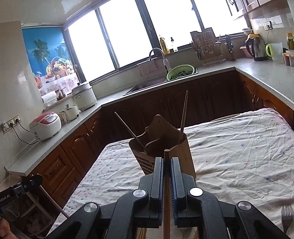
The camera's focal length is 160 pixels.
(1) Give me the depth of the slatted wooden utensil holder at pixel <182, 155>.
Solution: About 33.3cm.
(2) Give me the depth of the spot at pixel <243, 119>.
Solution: About 52.1cm.
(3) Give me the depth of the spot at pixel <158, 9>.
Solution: About 176.8cm.
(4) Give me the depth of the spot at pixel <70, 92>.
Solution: About 214.8cm.
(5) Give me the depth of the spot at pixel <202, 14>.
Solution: About 164.4cm.
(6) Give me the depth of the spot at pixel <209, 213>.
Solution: About 5.8cm.
